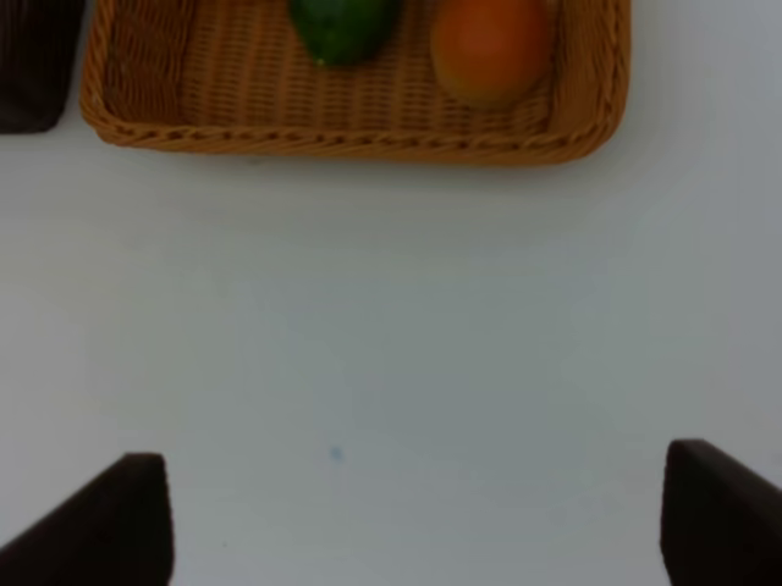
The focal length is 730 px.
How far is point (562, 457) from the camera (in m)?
0.40
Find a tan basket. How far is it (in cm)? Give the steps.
Position in the image: (343, 141)
Edges: (81, 83), (628, 83)
Apparent size = 628 − 81 = 547 px
Real size ≈ 29.3 cm
Depth = focal length × real size / apparent size = 730 × 29.3 / 547 = 39.1 cm
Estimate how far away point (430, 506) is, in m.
0.40
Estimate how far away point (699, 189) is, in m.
0.42
